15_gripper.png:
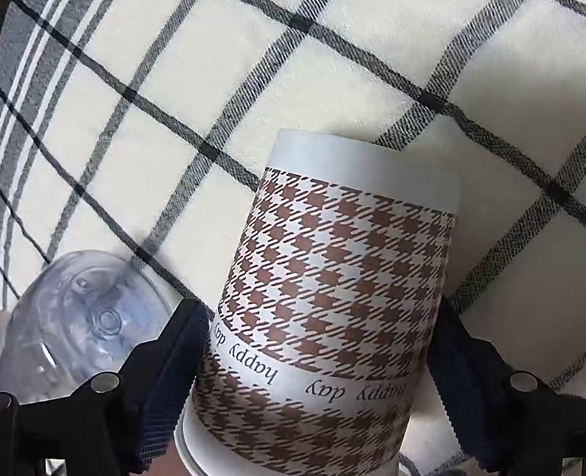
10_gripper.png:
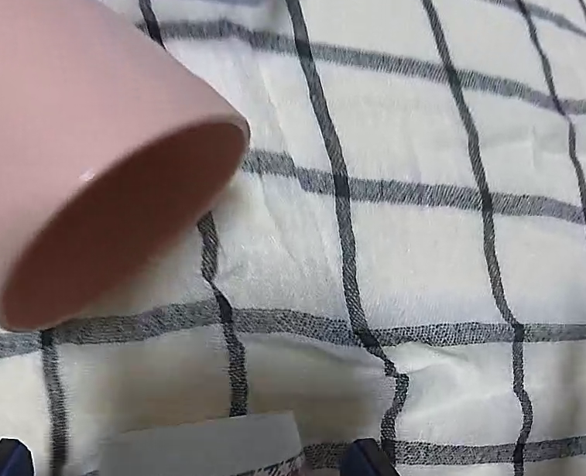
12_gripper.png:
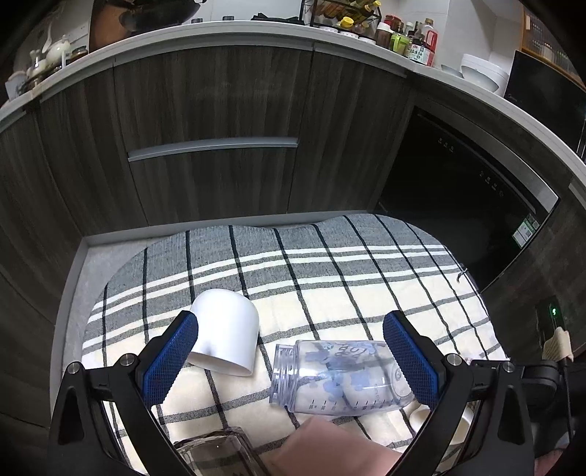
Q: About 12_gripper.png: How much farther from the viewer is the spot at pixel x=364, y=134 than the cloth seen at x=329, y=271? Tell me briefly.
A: 43.9 centimetres, approximately.
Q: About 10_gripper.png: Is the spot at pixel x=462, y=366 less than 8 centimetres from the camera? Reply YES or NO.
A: NO
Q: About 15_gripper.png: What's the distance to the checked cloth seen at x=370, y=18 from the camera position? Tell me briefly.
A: Roughly 11.7 centimetres from the viewpoint.
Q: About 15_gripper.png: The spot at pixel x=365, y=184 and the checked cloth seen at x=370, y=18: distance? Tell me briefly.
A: Approximately 7.2 centimetres.
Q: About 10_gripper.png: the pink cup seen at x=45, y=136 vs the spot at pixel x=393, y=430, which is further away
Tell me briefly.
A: The spot at pixel x=393, y=430 is further.
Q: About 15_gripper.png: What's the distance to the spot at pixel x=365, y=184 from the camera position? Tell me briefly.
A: I'd say 8.2 centimetres.
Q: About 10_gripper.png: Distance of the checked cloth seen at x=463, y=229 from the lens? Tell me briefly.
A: Somewhere near 16.7 centimetres.
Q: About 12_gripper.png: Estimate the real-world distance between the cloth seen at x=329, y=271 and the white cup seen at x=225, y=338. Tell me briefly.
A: I get 17.3 centimetres.
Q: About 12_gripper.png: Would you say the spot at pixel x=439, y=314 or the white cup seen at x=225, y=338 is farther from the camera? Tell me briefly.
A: I think the spot at pixel x=439, y=314.
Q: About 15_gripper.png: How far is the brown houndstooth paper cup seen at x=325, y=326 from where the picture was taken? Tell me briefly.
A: Maybe 8.1 centimetres.
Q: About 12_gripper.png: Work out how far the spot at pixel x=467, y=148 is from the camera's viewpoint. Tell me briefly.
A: Depth: 45.7 centimetres.
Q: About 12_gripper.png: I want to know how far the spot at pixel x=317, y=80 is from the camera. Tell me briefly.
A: Roughly 55.0 centimetres.
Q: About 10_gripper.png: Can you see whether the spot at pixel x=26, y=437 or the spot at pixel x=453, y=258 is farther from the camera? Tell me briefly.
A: I think the spot at pixel x=453, y=258.
